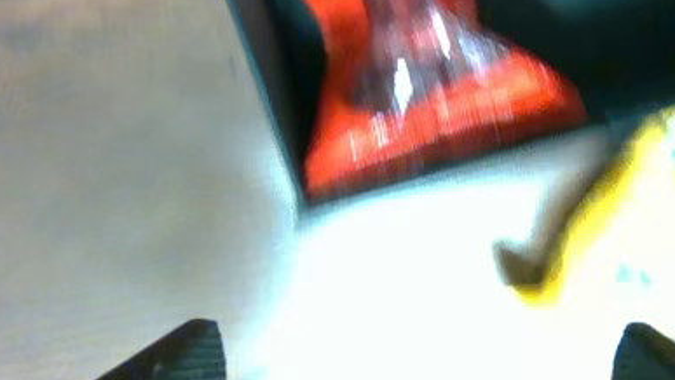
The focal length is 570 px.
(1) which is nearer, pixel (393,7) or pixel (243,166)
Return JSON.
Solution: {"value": "pixel (393,7)"}
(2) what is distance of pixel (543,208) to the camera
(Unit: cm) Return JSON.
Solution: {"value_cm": 28.7}
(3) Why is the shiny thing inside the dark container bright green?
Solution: It isn't green; the shiny thing inside the dark container is mostly red.
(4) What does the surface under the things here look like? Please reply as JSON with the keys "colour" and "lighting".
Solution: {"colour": "greyish on the left and white on the right", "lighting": "very bright on the right"}
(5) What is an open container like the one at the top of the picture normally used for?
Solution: It is normally used for holding things and keeping them together.
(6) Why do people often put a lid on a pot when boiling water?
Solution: A lid keeps the heat in, so the water boils sooner.
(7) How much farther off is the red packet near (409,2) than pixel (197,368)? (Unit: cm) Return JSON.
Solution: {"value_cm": 10.9}
